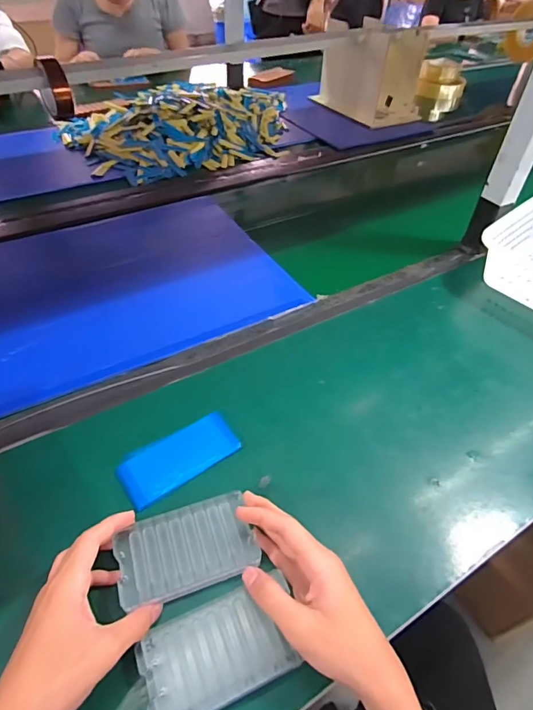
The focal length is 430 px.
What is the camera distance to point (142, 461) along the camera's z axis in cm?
45.6

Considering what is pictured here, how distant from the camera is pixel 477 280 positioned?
0.719m

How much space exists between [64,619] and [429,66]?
176.7 cm

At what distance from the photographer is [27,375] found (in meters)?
0.537

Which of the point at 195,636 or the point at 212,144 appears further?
the point at 212,144

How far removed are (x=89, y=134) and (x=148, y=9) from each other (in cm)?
69.9

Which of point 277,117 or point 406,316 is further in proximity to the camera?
point 277,117

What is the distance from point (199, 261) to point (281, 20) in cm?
151.1

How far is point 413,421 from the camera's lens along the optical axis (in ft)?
1.668

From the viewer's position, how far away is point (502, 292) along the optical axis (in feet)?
2.306

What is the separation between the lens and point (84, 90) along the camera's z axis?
129.0cm

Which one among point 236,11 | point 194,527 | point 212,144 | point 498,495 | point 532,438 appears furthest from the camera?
point 236,11

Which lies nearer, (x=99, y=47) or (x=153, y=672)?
(x=153, y=672)

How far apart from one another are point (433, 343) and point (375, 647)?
1.303 feet

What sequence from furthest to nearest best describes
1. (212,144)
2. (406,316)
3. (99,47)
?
(99,47), (212,144), (406,316)

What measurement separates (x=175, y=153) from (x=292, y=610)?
0.950 metres

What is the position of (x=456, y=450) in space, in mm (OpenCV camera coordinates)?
(218, 109, 491)

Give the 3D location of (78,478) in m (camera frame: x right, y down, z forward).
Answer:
(-0.193, 0.127, 0.442)

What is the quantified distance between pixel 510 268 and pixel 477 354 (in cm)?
18.4

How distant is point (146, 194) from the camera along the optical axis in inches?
35.28

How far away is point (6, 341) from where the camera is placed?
1.889 ft

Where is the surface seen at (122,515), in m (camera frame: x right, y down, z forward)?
(-0.127, 0.142, 0.379)

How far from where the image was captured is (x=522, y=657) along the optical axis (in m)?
1.028
